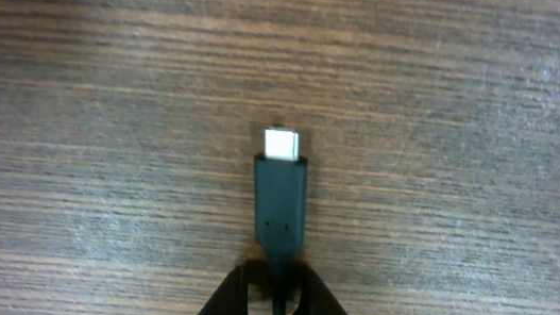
How much is the distance from the point at [291, 254] to the point at [269, 19], in cm? Number only.

5.6

How far from the camera would you say the point at [519, 52] is, in cm? Number only.

7.4

Given the point at [269, 19] and the point at [511, 310], return the one closer to the camera.

point at [269, 19]

What is the depth value of the point at [369, 30], in cm? Number only.

7.2

how far is the point at [369, 30] from the point at [202, 89] in real life
I need it in cm. Number only.

3.8

